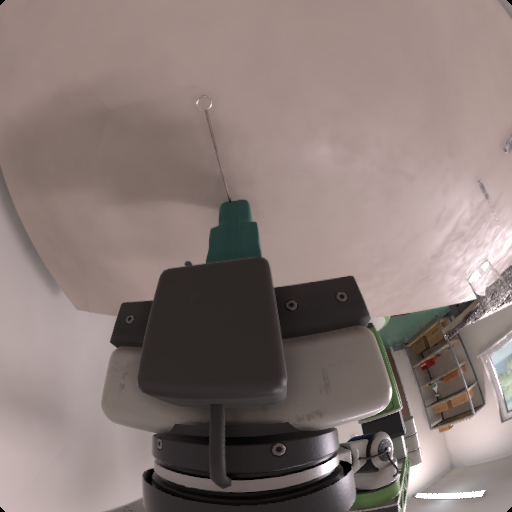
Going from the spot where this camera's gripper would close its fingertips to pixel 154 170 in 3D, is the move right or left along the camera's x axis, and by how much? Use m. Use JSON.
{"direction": "left", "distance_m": 0.066}

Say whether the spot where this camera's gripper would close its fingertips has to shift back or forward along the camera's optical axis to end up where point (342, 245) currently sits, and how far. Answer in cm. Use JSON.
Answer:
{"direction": "forward", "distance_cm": 6.4}

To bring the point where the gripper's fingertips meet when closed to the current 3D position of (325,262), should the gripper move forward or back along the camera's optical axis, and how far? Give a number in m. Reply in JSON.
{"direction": "forward", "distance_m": 0.080}

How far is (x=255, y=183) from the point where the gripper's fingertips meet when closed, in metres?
0.033

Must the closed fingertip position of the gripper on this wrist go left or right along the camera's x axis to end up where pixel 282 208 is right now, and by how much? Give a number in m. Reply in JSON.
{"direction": "right", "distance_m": 0.036}

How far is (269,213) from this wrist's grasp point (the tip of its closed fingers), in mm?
40

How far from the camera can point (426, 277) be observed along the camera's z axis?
0.285 meters

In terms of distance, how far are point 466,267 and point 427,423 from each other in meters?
3.847

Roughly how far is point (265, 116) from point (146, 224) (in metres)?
0.138

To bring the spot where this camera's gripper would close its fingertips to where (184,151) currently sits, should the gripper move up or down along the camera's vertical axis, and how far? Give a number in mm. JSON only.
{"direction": "up", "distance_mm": 48}

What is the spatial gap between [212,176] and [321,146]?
0.087 meters

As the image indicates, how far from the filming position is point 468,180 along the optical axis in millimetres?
159

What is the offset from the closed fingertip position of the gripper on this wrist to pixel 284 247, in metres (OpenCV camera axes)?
(0.042, 0.020, 0.060)

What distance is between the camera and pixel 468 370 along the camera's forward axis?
5.742 ft

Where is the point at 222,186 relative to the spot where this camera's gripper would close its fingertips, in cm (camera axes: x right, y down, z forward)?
(-1.3, -2.7, 0.9)

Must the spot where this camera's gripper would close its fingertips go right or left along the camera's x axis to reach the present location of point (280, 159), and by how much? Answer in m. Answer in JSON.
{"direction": "right", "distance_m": 0.032}

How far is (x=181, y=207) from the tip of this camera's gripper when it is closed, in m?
0.055

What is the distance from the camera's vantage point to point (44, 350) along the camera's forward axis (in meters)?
0.220

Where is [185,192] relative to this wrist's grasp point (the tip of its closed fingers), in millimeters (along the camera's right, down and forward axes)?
(-44, -23, 9)

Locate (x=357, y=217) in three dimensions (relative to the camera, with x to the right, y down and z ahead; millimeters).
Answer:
(100, -38, 194)
